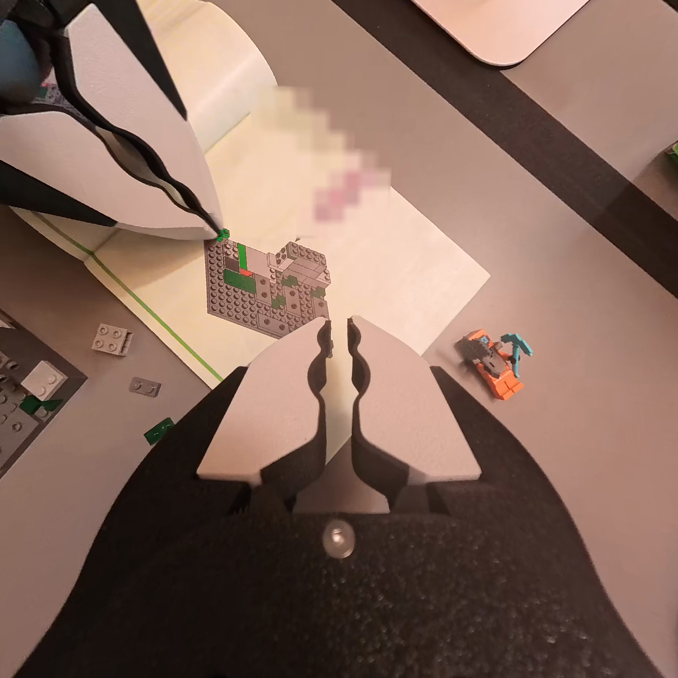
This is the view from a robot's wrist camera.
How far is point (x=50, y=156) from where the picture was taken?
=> 10.4 cm
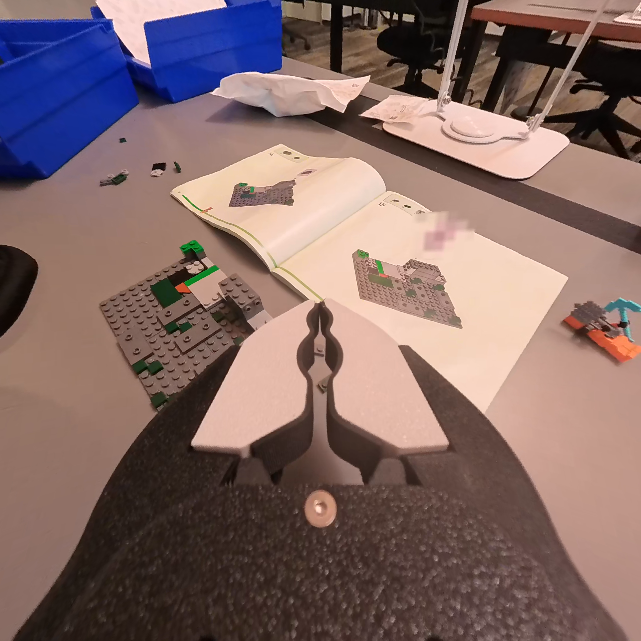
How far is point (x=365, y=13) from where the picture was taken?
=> 393.1 cm
